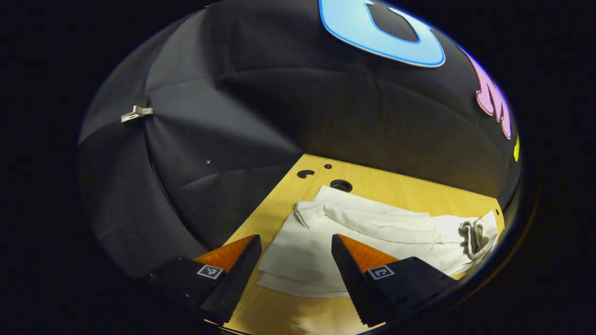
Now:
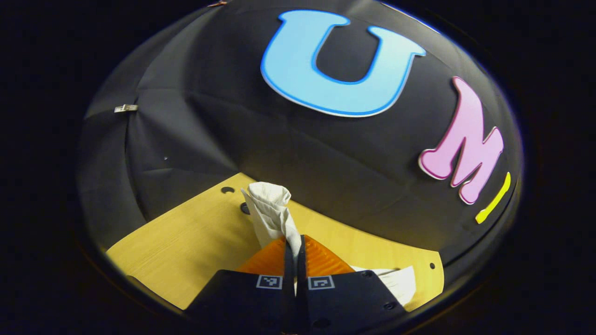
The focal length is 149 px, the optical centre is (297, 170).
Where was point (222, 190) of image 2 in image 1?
[300, 176]
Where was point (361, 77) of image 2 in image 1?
[417, 39]
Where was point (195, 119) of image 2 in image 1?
[237, 103]
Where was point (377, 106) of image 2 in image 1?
[437, 60]
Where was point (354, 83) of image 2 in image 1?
[415, 42]
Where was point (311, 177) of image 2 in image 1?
[403, 133]
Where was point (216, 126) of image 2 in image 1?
[272, 101]
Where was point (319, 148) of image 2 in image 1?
[408, 100]
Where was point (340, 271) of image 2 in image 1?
on the gripper
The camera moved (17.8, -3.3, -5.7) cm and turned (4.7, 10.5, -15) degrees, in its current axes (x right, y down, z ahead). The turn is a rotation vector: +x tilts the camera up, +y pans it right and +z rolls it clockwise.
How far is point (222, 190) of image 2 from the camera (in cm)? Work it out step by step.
Same point in image 1: (300, 176)
Lens distortion: too large to triangulate
Depth ≈ 42.3 cm
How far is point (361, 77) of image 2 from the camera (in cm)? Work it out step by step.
Same point in image 1: (417, 39)
Lens distortion: too large to triangulate
Depth ≈ 21.1 cm
